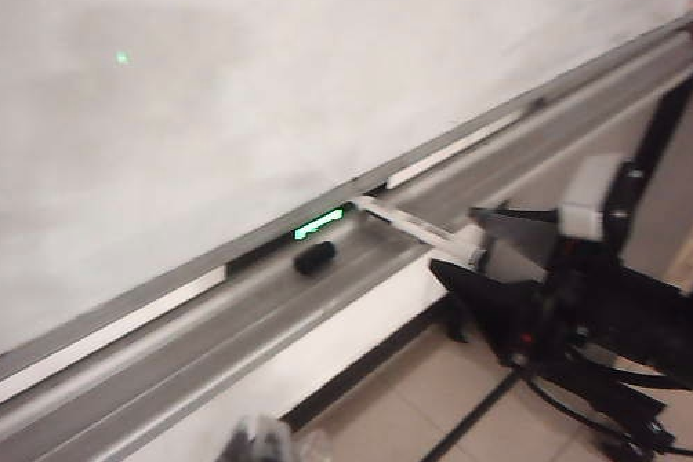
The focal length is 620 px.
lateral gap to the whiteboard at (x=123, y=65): left: 0.083 m
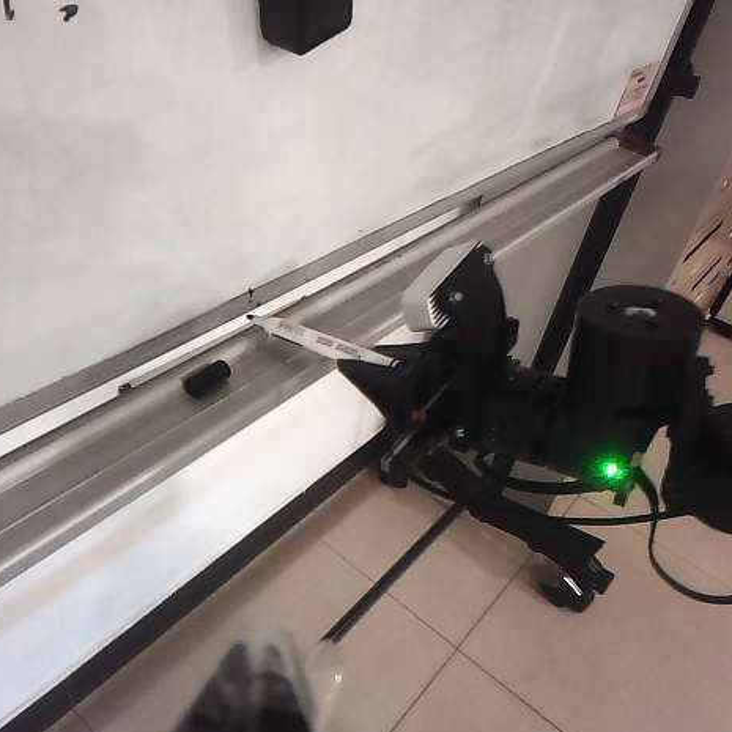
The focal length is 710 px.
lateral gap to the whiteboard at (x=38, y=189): left: 0.128 m
